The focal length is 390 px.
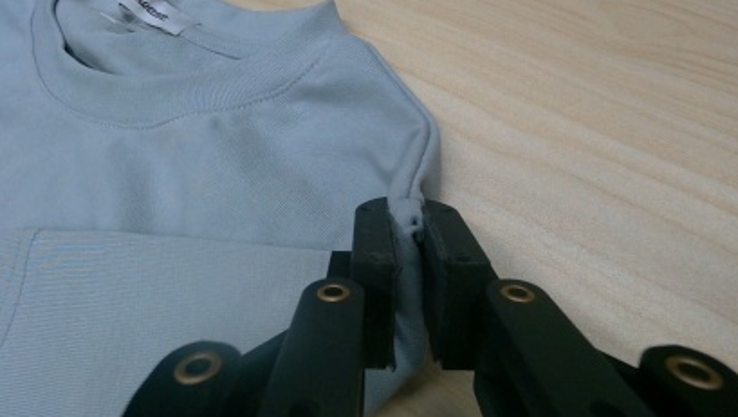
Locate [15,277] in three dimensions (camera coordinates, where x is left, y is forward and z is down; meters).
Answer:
(0.109, 0.120, 0.021)

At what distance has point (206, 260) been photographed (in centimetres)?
10.8

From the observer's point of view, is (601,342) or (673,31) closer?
(601,342)

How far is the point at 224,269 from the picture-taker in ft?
0.343

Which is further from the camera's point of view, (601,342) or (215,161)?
(215,161)

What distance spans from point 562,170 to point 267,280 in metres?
0.093

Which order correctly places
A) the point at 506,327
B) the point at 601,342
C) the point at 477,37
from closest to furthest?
the point at 506,327
the point at 601,342
the point at 477,37

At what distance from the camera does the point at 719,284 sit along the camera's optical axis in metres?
0.101

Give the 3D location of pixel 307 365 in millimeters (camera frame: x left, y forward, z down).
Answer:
(9, 55, 22)

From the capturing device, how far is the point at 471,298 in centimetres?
7.4

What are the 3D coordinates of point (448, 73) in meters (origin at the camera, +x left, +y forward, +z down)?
(-0.029, 0.143, -0.049)

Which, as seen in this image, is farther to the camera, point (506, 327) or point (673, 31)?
point (673, 31)

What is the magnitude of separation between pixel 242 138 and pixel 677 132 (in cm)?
14.0

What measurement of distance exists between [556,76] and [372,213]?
0.297ft

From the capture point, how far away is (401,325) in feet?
0.282

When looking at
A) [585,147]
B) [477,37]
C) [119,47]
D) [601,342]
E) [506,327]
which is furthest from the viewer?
[119,47]

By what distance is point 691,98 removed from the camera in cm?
12.5

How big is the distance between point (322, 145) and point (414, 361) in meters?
0.071

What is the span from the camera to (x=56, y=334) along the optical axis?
0.344 feet

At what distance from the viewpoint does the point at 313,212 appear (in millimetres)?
111

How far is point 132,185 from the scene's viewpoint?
0.445ft

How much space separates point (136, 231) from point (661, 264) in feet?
0.504

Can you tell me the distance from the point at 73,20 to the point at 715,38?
26.1 centimetres
